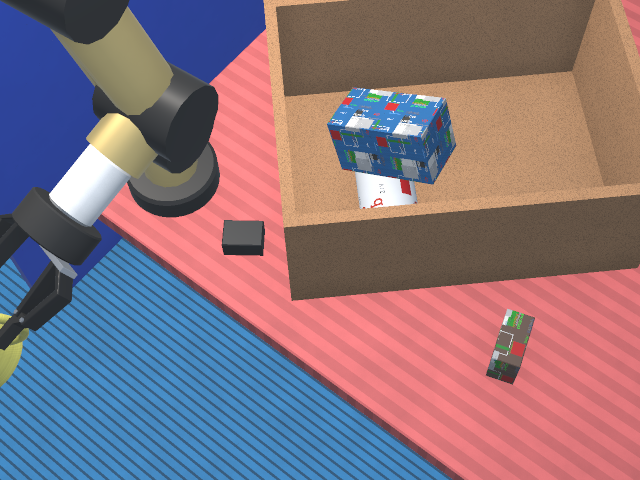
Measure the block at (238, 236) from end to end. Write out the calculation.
Actual size ≈ 4.9 cm
Edges: (222, 236), (264, 238)
Apparent size = √((264 − 222)² + (238 − 236)²) = 42 px
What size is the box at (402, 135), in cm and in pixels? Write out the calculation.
Actual size ≈ 14.3 cm
Edges: (328, 123), (455, 144)
Apparent size = √((455 − 328)² + (144 − 123)²) = 129 px
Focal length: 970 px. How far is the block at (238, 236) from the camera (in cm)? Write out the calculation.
Distance = focal length × actual size ÷ apparent size = 970 × 4.9 ÷ 42 = 113.2 cm
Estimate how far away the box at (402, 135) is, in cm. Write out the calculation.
Distance = focal length × actual size ÷ apparent size = 970 × 14.3 ÷ 129 = 107.5 cm
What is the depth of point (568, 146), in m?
1.193
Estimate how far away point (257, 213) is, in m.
1.160
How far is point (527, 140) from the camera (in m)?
1.199
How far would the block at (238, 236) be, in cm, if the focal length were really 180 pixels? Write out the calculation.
Distance = focal length × actual size ÷ apparent size = 180 × 4.9 ÷ 42 = 21.0 cm
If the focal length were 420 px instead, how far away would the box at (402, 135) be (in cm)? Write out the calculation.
Distance = focal length × actual size ÷ apparent size = 420 × 14.3 ÷ 129 = 46.6 cm
